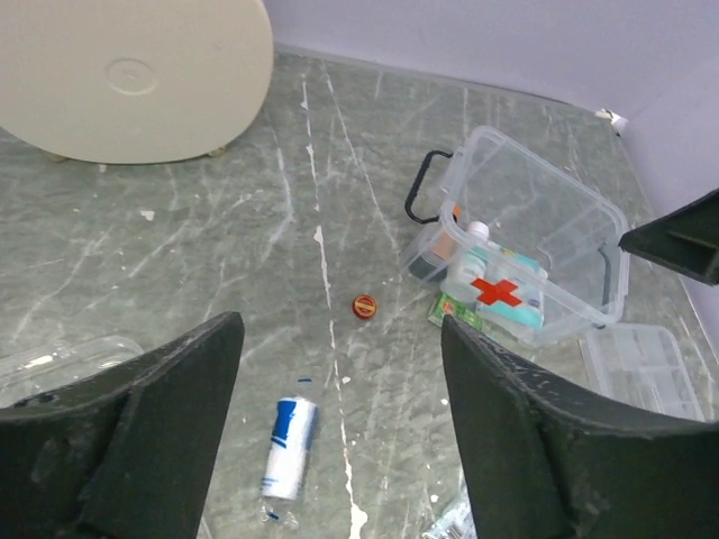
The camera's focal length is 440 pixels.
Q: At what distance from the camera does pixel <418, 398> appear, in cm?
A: 46.2 cm
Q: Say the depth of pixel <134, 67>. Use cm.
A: 34.1 cm
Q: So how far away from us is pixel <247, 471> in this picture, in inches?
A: 15.0 in
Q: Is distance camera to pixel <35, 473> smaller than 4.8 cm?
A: no
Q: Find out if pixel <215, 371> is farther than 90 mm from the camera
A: yes
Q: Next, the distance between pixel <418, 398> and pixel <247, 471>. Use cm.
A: 18.4 cm
